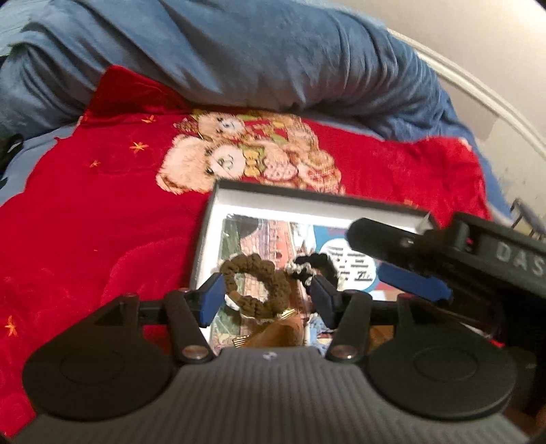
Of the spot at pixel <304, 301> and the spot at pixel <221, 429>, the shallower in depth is the spot at pixel <221, 429>.
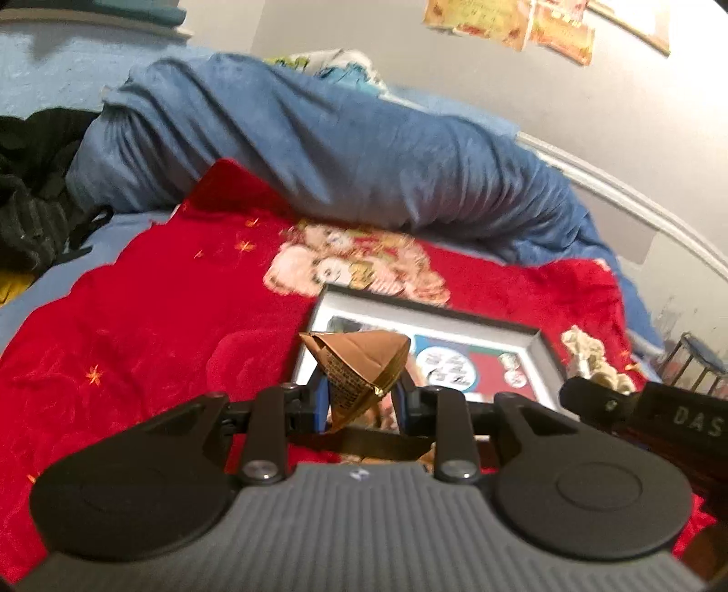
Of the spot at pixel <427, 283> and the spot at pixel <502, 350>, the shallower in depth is the spot at pixel <502, 350>.
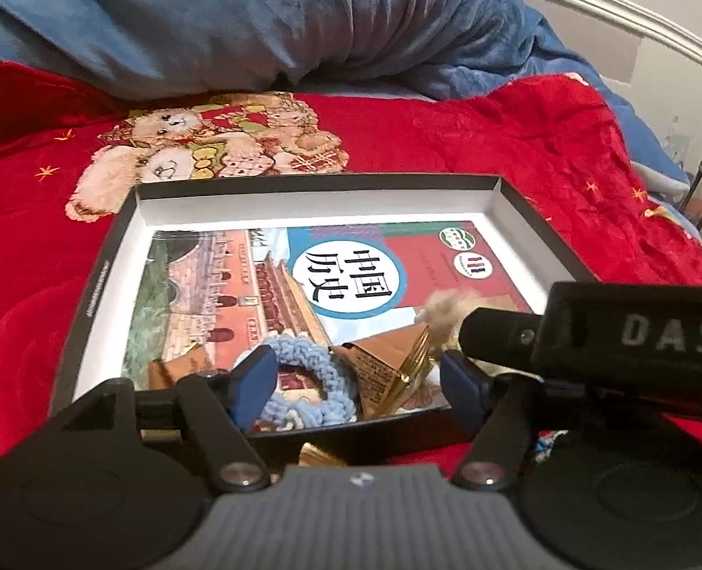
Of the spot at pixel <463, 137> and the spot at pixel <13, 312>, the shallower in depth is the spot at pixel <13, 312>.
